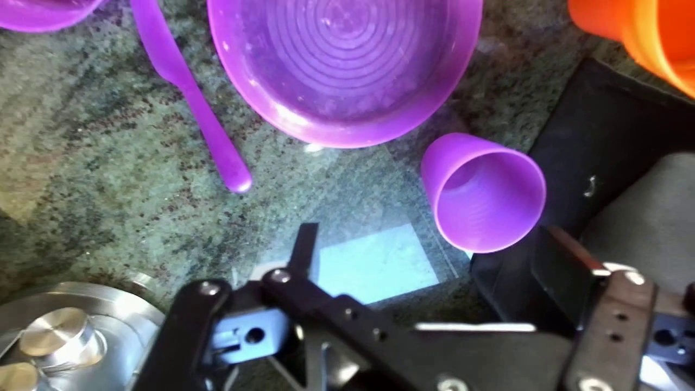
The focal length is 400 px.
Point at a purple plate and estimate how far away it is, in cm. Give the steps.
Position in the image: (348, 70)
Endpoints: (227, 74), (462, 74)
Apparent size = 462 - 227 = 235 px
Actual size: about 17.0 cm
Distance = focal length * actual size / apparent size = 400 * 17.0 / 235 = 28.9 cm
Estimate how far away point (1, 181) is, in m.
0.318
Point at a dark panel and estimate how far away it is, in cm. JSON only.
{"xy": [607, 130], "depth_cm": 33.9}
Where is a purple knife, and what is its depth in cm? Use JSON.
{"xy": [190, 103], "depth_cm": 30.2}
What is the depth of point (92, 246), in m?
0.347
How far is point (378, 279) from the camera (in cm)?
38.8
